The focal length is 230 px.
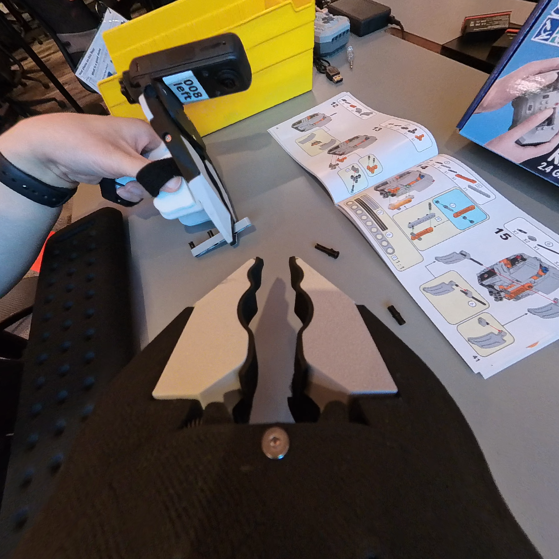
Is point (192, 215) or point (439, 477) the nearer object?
point (439, 477)

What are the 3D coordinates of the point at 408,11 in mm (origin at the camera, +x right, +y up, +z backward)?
(233, 486, -424)

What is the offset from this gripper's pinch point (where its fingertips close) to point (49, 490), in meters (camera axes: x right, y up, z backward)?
(-0.149, -0.151, -0.001)

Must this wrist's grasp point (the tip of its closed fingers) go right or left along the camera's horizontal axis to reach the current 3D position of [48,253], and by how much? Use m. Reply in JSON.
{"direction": "left", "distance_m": 0.264}

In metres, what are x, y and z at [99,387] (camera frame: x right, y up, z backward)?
(-0.139, -0.083, -0.181)

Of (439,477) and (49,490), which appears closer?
(439,477)

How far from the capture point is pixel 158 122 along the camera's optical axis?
0.199 m

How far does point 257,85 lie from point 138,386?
0.402 meters

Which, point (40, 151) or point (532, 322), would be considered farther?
point (40, 151)

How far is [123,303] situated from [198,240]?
0.097 meters

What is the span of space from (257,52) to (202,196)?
232 millimetres

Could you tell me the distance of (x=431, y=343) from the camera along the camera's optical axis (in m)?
0.170

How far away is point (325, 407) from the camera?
6.0 centimetres

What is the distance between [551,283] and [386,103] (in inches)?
11.09

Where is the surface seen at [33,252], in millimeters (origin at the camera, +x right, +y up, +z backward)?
(-269, 29, -257)

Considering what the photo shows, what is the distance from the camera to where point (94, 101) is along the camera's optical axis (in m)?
2.373

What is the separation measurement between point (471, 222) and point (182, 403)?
0.253m

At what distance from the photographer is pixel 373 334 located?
82 mm

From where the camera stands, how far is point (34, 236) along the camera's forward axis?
0.803 ft

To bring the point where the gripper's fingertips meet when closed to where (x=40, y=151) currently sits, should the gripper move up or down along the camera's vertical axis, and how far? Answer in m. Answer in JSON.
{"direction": "up", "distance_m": 0.095}

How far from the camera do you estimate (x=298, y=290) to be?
0.105m

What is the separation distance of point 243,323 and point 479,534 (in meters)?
0.072

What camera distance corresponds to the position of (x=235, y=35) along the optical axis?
0.206 m

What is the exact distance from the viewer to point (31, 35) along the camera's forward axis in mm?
3459

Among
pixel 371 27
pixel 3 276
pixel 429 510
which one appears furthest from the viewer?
pixel 371 27

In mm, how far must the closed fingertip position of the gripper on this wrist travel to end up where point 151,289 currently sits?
161

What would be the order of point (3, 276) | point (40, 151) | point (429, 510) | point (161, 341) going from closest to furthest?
point (429, 510) < point (161, 341) < point (40, 151) < point (3, 276)
